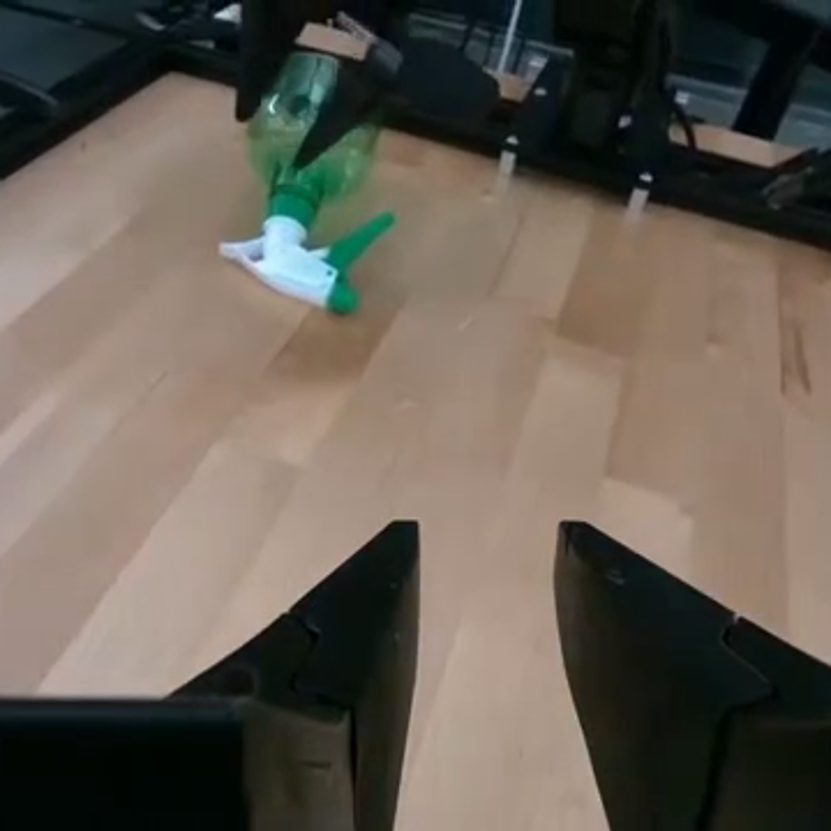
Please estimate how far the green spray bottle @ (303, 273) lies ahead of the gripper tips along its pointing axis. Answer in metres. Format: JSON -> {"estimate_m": 0.357}
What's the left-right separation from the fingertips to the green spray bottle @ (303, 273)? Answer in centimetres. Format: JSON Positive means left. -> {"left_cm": 7.9}
